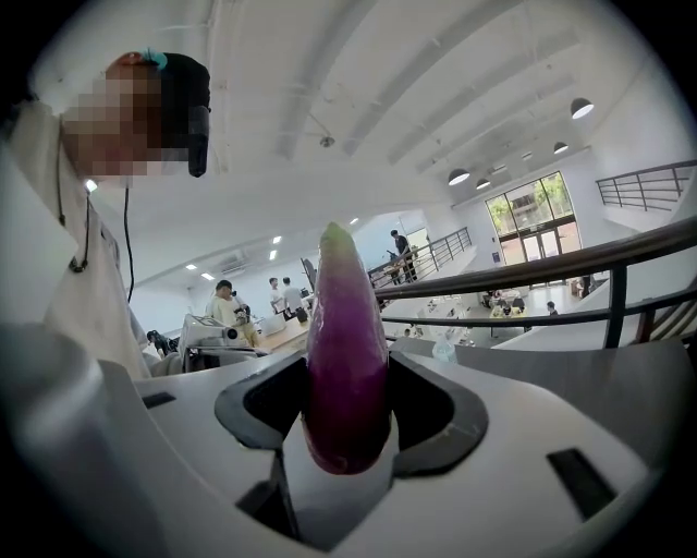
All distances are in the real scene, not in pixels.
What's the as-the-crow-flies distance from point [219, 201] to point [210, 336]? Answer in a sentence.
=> Taking depth into account, point [219, 201] and point [210, 336] are 2.89 meters apart.
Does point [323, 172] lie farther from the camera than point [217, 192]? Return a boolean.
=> true
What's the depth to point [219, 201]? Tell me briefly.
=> Measured from the camera, point [219, 201] is 2.07 meters away.
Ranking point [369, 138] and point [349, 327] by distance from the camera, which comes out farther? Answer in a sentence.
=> As for point [369, 138] and point [349, 327], the farther away is point [369, 138].
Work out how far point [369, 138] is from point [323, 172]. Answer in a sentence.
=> The actual distance between point [369, 138] and point [323, 172] is close to 1.27 meters.
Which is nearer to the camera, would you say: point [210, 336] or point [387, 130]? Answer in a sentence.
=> In the comparison between point [210, 336] and point [387, 130], the closer to the camera is point [210, 336].
